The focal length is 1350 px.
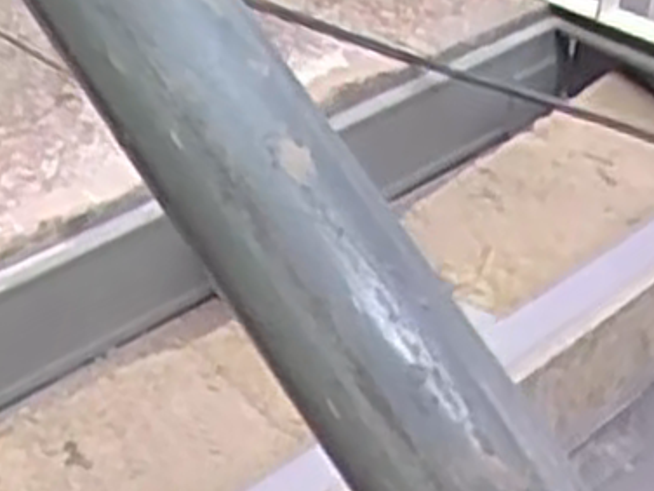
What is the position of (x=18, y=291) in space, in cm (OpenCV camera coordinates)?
(-27.7, 4.1, 120.7)

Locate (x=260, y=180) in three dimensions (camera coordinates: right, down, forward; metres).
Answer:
(-0.015, -0.015, 0.312)

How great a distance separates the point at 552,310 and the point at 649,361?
0.616ft

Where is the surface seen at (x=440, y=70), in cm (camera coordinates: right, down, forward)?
(12.7, -19.6, 150.7)

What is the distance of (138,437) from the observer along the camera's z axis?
1.160 m

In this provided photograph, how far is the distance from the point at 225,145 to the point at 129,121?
0.096 ft

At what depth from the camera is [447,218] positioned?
145.2cm

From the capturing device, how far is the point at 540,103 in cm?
152.2

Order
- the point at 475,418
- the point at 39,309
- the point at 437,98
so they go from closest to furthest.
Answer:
1. the point at 475,418
2. the point at 39,309
3. the point at 437,98

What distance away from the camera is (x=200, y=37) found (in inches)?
12.59

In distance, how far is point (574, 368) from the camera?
122.3cm

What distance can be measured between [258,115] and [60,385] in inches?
39.00

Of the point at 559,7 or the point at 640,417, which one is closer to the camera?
the point at 640,417

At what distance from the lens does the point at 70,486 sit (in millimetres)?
1136

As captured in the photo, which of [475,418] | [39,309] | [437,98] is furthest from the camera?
[437,98]

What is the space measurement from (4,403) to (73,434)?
0.371 feet

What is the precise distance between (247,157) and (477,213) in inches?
46.40

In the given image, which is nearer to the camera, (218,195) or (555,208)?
(218,195)

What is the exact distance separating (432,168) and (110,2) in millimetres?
1270

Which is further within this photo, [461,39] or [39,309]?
[461,39]

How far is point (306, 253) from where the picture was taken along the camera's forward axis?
1.017 feet

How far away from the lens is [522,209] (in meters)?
1.488

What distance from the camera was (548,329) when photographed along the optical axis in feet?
4.020
